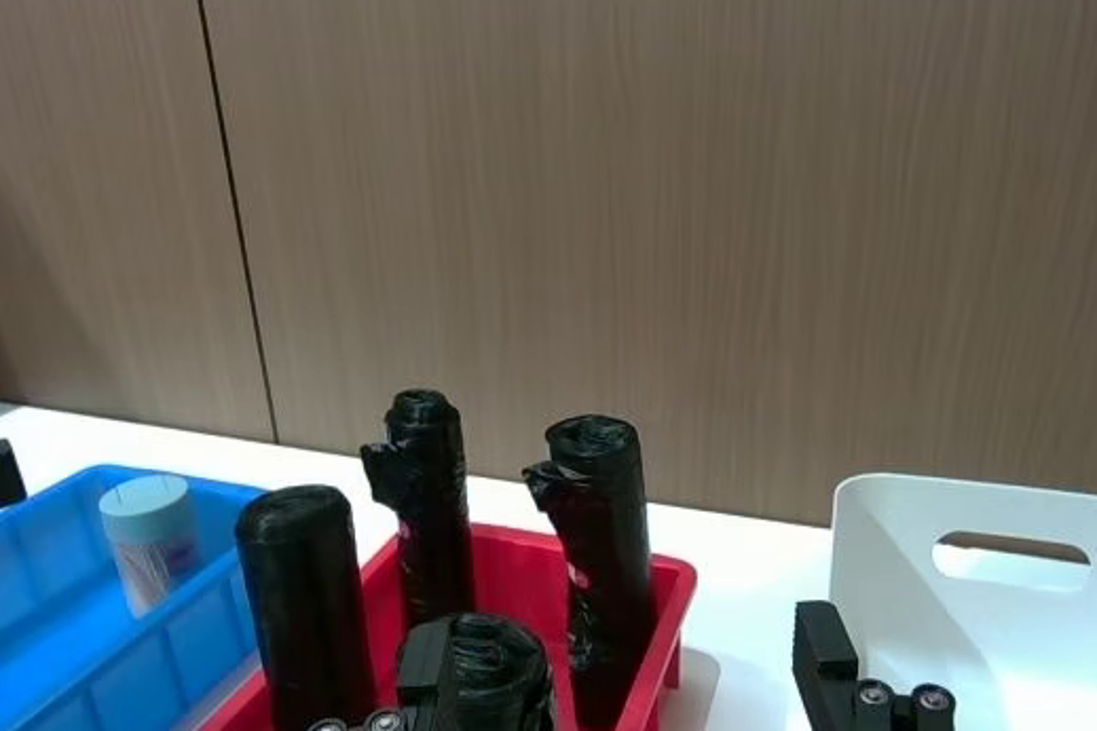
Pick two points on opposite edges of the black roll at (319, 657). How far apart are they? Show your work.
Actual size ~ 4.2 cm
Edge pixels: (263, 665), (368, 651)
Size in the image = sqrt((368 - 263)**2 + (665 - 651)**2) = 106 px
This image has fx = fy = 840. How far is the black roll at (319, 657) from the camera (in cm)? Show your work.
Distance = focal length * actual size / size in the image = 840 * 4.2 / 106 = 33.3 cm
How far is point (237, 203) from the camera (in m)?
0.687
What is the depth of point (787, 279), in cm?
57.2
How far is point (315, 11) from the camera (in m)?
0.607
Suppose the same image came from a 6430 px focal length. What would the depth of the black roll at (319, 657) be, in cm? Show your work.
Distance = focal length * actual size / size in the image = 6430 * 4.2 / 106 = 254.8 cm
